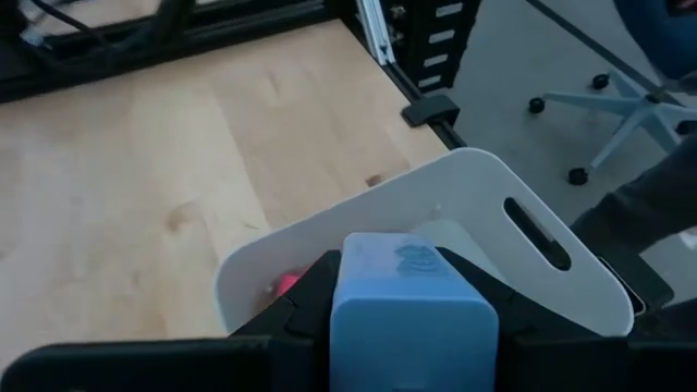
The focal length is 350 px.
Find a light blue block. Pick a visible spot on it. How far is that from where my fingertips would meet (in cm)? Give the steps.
Where the fingertips would meet: at (383, 261), depth ≈ 11.0 cm
Light blue block: at (412, 299), depth ≈ 5.8 cm
Forward = object depth − fingertip depth = 5.8 − 11.0 = -5.2 cm
Right of the fingertips ≈ 0.0 cm
Down from the fingertips ≈ -0.2 cm
Total distance = √(forward² + right² + down²) = √((-5.2)² + 0.0² + (-0.2)²) = 5.2 cm
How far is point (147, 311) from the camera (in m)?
0.253
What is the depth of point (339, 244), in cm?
24.9
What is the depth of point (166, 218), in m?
0.296
